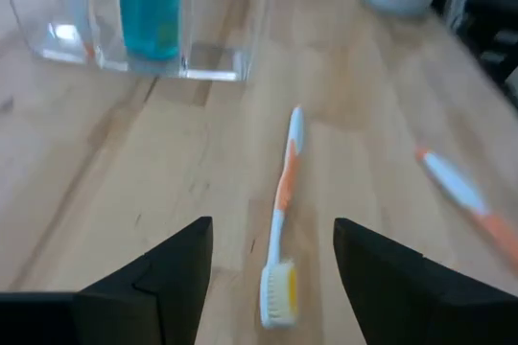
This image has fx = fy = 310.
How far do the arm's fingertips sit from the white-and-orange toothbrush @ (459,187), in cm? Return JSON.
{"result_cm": 19.1}
